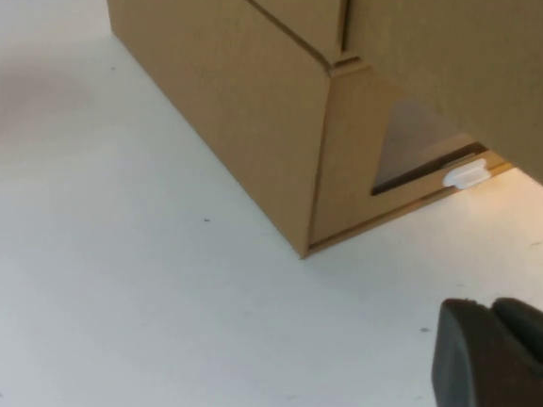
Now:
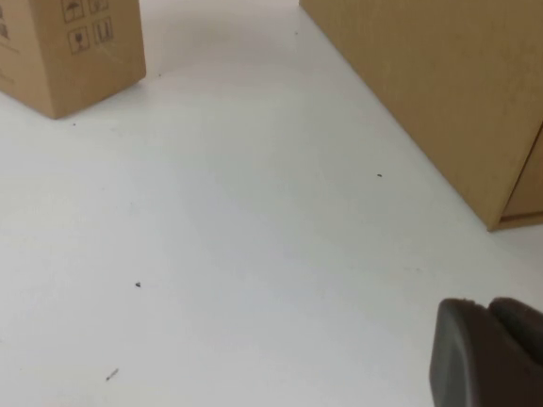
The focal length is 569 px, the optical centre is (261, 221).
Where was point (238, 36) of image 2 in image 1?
[55, 82]
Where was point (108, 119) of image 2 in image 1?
out of view
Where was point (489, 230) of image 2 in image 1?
[302, 257]
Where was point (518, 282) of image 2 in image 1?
[329, 302]
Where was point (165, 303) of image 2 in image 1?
[27, 406]
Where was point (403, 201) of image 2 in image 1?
[231, 242]
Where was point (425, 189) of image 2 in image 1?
[248, 226]
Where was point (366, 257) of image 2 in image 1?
[203, 310]
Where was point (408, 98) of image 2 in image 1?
[221, 140]
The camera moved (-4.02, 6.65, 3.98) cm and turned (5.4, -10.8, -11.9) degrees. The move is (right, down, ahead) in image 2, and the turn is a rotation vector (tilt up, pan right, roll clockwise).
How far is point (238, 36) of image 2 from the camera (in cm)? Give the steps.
Same point in image 1: (55, 82)
Lens distortion: small
Corrected for the turn = (55, 82) rotated by (-5.4, 10.8, 11.9) degrees = (197, 116)
Disparity in y = 116 - 36 = 80 px
Pixels from centre = 116 - 221 = -105 px
Depth = (focal length * move down - pixels from centre * move ahead) / disparity = (569 * 6.65 - (-105) * 3.98) / 80 = (3783.85 - (-417.9)) / 80 = 4201.75 / 80 = 52.5 cm
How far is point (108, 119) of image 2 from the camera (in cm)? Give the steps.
Same point in image 1: out of view, so can't triangulate
Depth: about 40.8 cm
